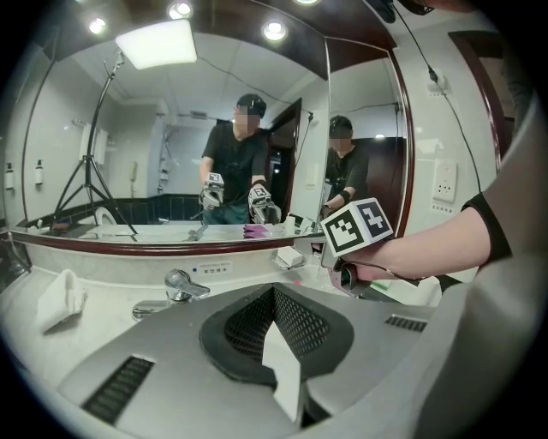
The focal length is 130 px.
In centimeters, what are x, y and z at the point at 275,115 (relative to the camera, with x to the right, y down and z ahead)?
(4.9, -123.4, 132.5)

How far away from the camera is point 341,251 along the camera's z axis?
17.3cm

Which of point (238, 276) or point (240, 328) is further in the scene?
point (238, 276)

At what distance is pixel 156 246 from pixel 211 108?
2072 millimetres

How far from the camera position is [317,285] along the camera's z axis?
1.261 ft

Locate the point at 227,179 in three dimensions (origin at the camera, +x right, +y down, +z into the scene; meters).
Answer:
(-0.296, -0.255, 0.831)

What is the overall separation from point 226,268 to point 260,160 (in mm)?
669

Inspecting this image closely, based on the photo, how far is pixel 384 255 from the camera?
147mm

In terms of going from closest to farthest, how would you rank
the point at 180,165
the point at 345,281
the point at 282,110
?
the point at 345,281 < the point at 282,110 < the point at 180,165

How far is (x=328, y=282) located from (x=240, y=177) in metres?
0.786

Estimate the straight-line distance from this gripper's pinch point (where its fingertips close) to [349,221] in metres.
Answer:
0.126

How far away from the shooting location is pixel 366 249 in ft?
0.559

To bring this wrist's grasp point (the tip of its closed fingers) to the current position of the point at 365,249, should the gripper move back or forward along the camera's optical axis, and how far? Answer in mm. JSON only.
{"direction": "forward", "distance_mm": 62}

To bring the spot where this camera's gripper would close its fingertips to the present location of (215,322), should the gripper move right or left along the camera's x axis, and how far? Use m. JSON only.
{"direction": "left", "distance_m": 0.037}

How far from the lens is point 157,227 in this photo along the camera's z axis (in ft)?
2.144

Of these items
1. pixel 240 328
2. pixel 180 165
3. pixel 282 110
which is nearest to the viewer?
pixel 240 328

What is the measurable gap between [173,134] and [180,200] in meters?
1.080

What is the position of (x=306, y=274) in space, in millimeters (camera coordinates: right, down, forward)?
(130, 210, 440)

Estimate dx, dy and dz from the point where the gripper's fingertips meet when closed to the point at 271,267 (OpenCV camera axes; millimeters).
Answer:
(-9, 116, 306)

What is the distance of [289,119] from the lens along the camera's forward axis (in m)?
1.208

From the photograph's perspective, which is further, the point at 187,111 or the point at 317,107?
the point at 187,111

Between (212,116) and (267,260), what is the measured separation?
2.243 meters

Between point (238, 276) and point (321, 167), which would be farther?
point (321, 167)

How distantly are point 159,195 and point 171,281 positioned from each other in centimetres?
209.2

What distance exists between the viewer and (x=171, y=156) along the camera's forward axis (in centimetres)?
162.0

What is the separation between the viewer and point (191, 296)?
209mm

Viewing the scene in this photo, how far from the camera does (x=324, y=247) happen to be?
208 mm
